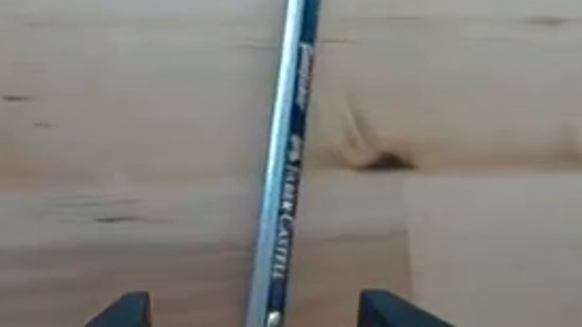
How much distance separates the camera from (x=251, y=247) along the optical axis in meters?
0.138

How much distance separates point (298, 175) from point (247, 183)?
1.1 centimetres

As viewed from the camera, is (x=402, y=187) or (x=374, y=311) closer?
(x=374, y=311)

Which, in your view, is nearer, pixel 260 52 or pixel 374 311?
pixel 374 311

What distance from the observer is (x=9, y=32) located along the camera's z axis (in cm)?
14.2

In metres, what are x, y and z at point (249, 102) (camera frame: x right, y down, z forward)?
(-0.009, -0.013, 0.147)

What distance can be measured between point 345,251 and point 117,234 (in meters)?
0.046

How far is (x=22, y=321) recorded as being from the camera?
0.410ft

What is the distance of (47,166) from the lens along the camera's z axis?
13.5 cm

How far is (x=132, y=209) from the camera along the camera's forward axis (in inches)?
5.33

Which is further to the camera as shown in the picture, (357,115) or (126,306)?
(357,115)

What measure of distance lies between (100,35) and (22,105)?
0.023 metres

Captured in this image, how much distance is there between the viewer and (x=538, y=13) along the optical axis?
16.6cm

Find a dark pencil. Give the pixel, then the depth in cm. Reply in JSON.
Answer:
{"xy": [289, 158], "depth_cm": 14.3}

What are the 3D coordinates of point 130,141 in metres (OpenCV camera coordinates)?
(-0.033, -0.005, 0.140)

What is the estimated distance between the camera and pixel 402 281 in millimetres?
141

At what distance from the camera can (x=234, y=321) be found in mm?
133

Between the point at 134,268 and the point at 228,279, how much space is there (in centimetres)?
1.9
